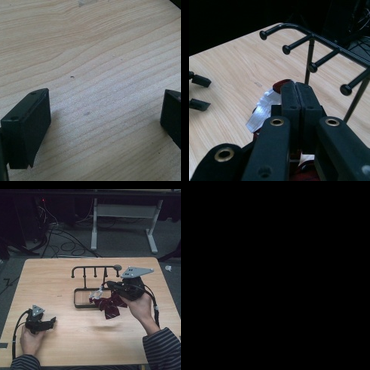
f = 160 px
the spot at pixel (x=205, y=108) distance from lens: 14.0 inches.
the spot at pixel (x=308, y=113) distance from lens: 3.1 inches.
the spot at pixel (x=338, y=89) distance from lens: 16.2 inches.
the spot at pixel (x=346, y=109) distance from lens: 14.6 inches.
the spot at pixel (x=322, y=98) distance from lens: 15.4 inches.
